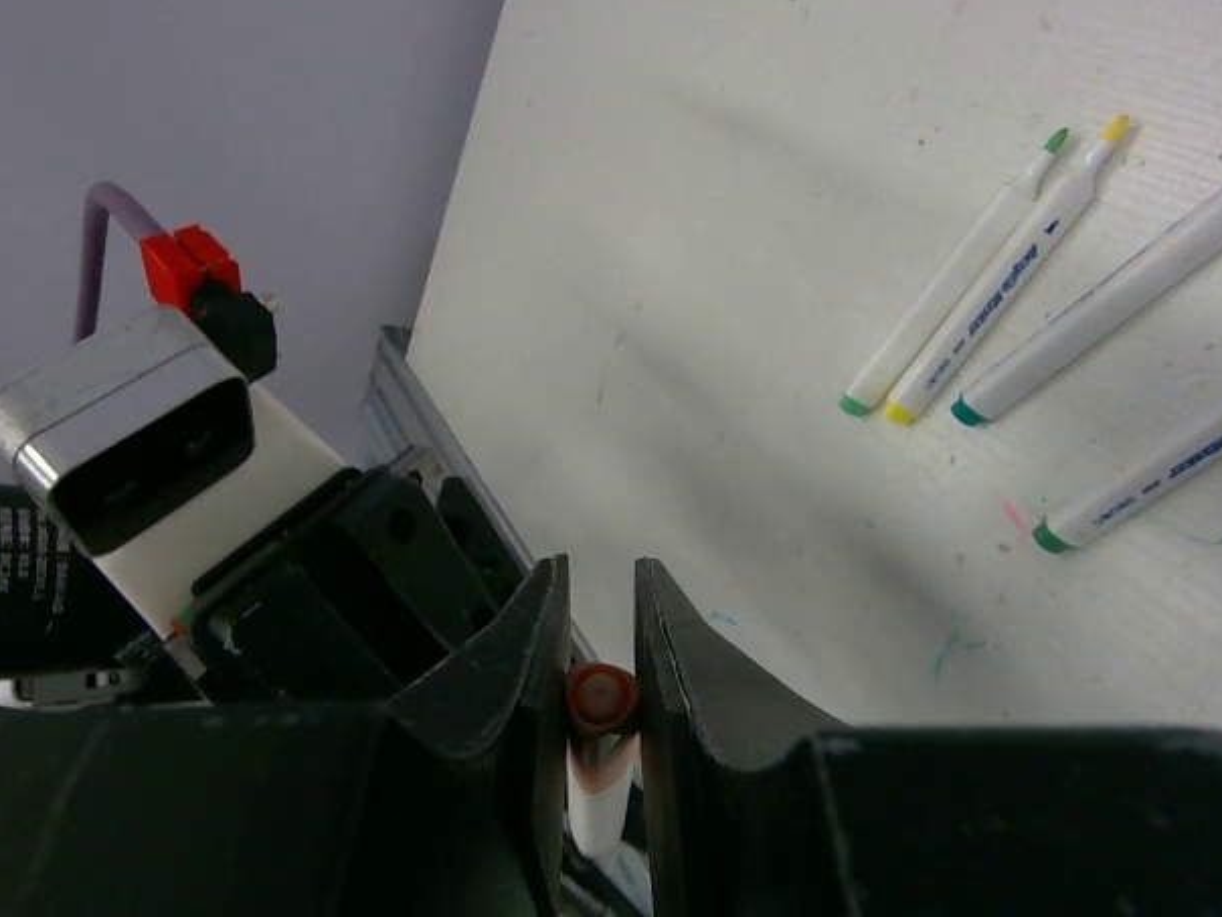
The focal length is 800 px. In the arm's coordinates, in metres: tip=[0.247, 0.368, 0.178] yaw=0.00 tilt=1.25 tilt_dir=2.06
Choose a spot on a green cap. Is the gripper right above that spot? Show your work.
Green cap: pixel (1042, 533)
Going straight down, the gripper lands at: (1029, 536)
Error right in the image ≈ 0.005 m
Error up in the image ≈ 0.000 m
Image right, in the arm's axes = (cos(yaw), sin(yaw)) = (cos(0.00), sin(0.00)) = (1.000, 0.000)
Image up, in the arm's axes = (-sin(yaw), cos(yaw)) = (0.000, 1.000)
Move = error right × image right + error up × image up = 0.005 × (1.000, 0.000) + 0.000 × (0.000, 1.000) = (0.005, 0.000) m
New position = tip + move = (0.247, 0.368) + (0.005, 0.000) = (0.252, 0.368) m
Length of the move = √(0.005² + 0.000²) = 0.005 m
Lined up (within 0.02 m)? 0.005 < 0.02, so yes
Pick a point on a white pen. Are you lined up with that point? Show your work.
White pen: pixel (1024, 254)
Going straight down, the gripper lands at: (1029, 536)
Error right in the image ≈ 0.005 m
Error up in the image ≈ 0.086 m
Image right, in the arm's axes = (cos(yaw), sin(yaw)) = (cos(0.00), sin(0.00)) = (1.000, 0.000)
Image up, in the arm's axes = (-sin(yaw), cos(yaw)) = (0.000, 1.000)
Move = error right × image right + error up × image up = 0.005 × (1.000, 0.000) + 0.086 × (0.000, 1.000) = (0.005, 0.086) m
New position = tip + move = (0.247, 0.368) + (0.005, 0.086) = (0.252, 0.454) m
Length of the move = √(0.005² + 0.086²) = 0.086 m
Lined up (within 0.02 m)? 0.086 ≥ 0.02, so no
